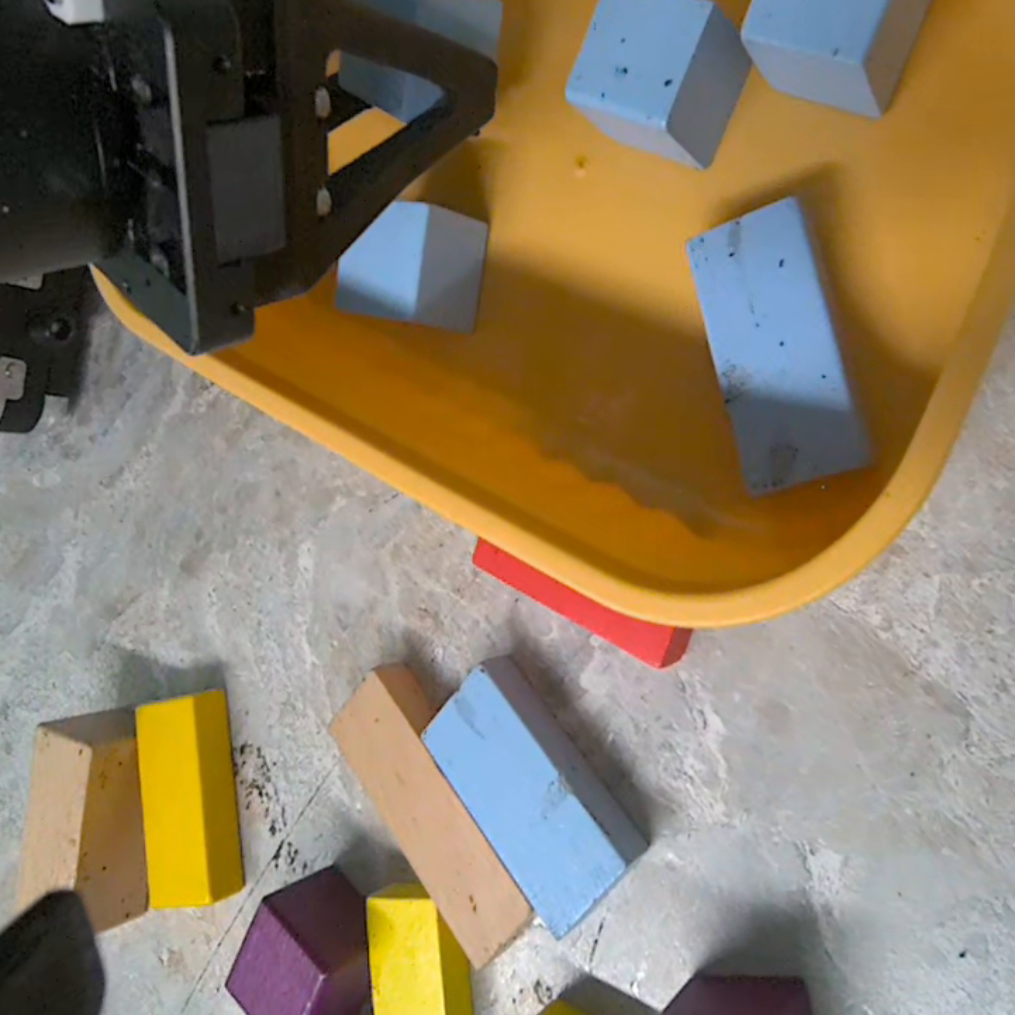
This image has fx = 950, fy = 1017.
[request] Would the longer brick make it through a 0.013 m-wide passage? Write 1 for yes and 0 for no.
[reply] 0
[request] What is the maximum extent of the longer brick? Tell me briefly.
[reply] 0.059 m.
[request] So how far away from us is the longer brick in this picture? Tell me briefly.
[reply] Around 0.218 m.
